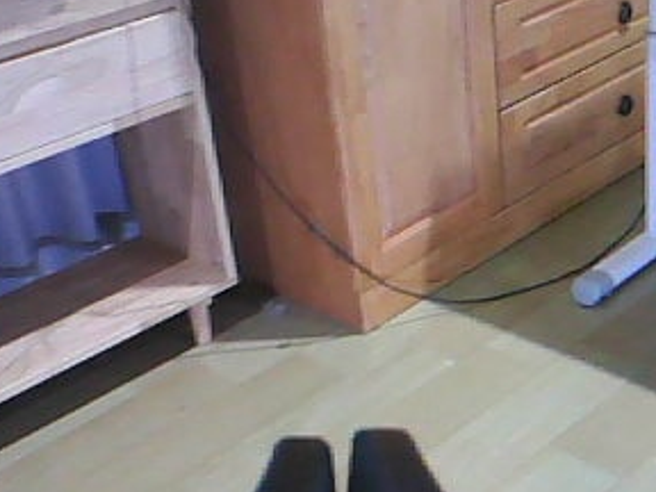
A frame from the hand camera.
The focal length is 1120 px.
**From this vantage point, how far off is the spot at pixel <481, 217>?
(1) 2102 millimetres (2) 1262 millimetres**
1

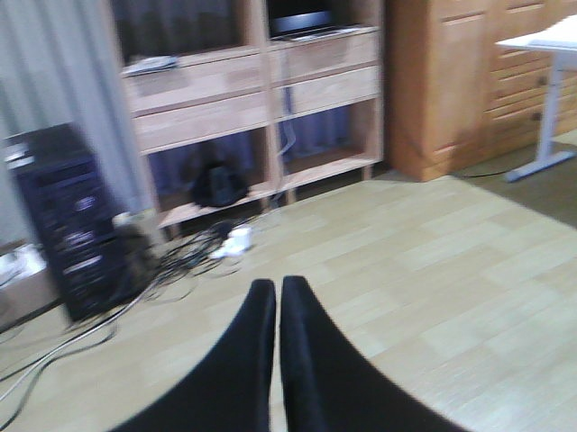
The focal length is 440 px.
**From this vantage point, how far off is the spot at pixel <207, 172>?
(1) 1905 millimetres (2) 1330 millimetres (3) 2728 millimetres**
1

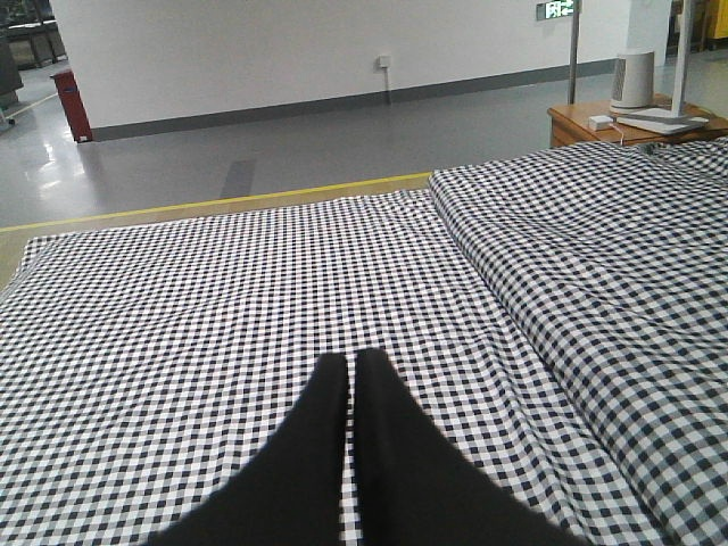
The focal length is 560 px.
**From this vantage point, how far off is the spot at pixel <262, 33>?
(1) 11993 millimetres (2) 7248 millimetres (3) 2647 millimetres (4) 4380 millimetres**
4

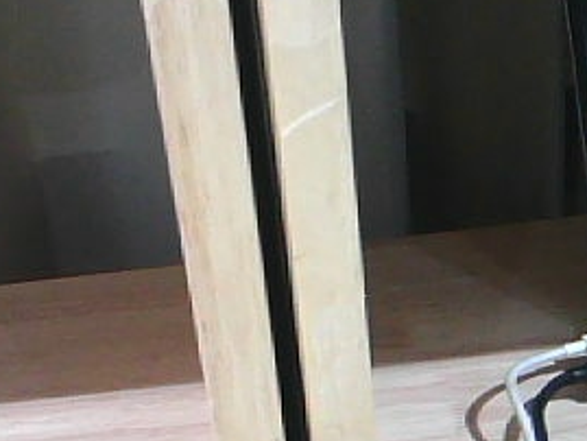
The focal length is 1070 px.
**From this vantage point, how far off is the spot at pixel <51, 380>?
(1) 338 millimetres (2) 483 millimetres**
2

